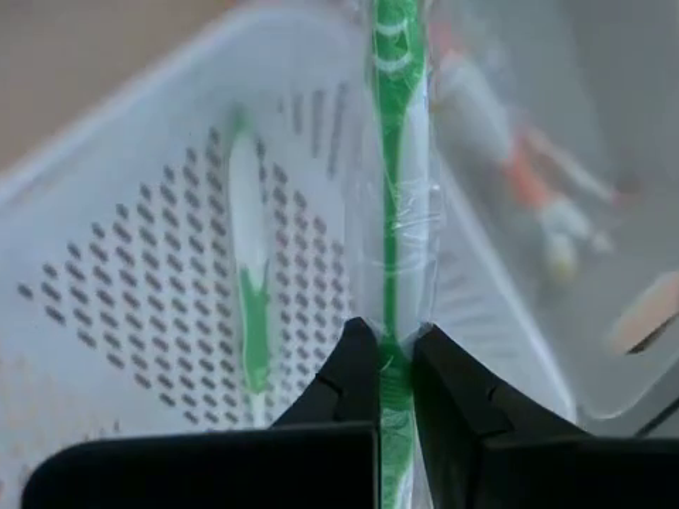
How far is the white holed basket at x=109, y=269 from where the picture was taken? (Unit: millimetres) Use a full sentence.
The estimated depth of the white holed basket at x=109, y=269 from the camera is 180mm.

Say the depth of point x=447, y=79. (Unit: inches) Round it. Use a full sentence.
The distance between the lens and point x=447, y=79 is 8in.

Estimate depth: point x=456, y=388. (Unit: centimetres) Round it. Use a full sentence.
Point x=456, y=388 lies at roughly 7cm from the camera.

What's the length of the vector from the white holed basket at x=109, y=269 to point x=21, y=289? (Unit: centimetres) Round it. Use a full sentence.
The distance separating the white holed basket at x=109, y=269 and point x=21, y=289 is roughly 3cm.

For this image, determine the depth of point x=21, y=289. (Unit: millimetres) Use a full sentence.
Relative to the camera, point x=21, y=289 sits at a depth of 172mm.

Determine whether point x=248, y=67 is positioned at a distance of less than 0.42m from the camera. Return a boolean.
true

